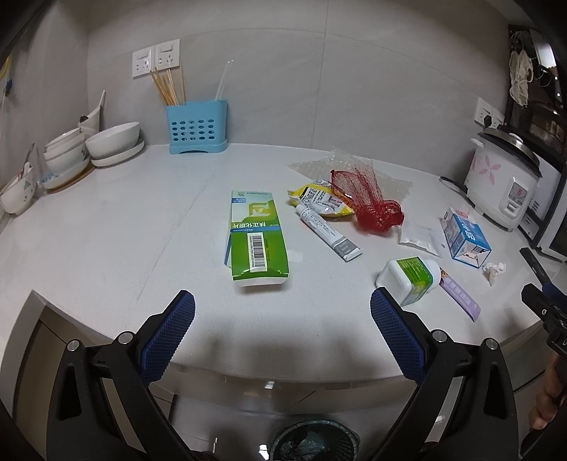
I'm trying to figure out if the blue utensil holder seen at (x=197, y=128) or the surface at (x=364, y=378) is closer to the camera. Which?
The surface at (x=364, y=378)

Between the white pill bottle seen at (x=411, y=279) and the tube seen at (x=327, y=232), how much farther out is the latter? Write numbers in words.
Nine centimetres

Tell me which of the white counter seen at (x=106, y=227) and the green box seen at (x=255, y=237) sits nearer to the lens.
The green box

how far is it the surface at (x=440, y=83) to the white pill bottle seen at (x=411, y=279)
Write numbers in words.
Sixty-one centimetres

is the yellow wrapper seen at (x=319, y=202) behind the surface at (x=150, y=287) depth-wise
Yep

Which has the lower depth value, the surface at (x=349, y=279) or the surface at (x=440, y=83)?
The surface at (x=349, y=279)

